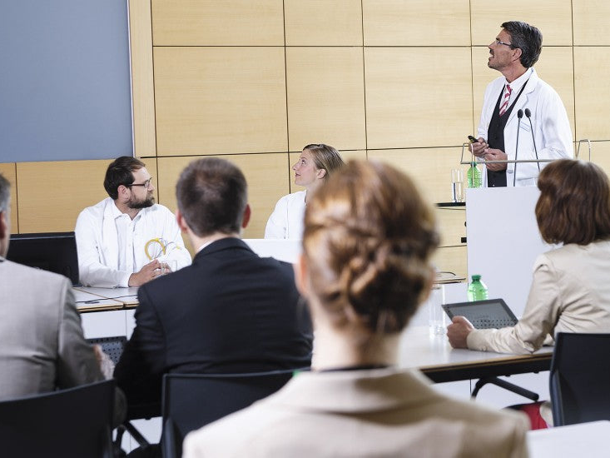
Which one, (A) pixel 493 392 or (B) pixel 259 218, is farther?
(B) pixel 259 218

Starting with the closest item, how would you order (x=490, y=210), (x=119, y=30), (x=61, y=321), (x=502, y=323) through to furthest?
(x=61, y=321) < (x=502, y=323) < (x=490, y=210) < (x=119, y=30)

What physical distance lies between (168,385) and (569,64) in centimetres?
552

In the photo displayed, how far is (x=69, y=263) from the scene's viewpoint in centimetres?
433

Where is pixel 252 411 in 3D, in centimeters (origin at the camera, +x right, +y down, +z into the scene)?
(-6, 21, 105)

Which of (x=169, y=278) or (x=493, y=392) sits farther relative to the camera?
(x=493, y=392)

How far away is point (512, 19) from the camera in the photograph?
693 cm

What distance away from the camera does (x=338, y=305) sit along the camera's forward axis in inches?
40.8

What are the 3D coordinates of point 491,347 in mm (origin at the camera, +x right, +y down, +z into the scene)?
(594, 379, 2898)

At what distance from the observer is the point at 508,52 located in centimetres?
520

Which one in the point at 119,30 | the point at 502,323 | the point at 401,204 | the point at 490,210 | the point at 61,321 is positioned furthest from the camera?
the point at 119,30

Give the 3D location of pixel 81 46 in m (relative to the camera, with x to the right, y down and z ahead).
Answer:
(-1.48, -1.22, 6.27)

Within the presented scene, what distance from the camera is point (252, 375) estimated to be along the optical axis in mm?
2263

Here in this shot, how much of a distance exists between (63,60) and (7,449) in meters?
4.58

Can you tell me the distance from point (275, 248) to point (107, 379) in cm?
200

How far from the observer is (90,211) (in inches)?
207

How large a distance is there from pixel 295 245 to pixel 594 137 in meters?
3.84

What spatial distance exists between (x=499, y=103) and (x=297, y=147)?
5.72ft

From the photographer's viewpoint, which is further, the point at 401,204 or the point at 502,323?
the point at 502,323

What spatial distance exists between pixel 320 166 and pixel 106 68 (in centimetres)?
191

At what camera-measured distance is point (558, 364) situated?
100 inches

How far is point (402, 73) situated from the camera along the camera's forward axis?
673cm

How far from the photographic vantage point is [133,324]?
14.3ft
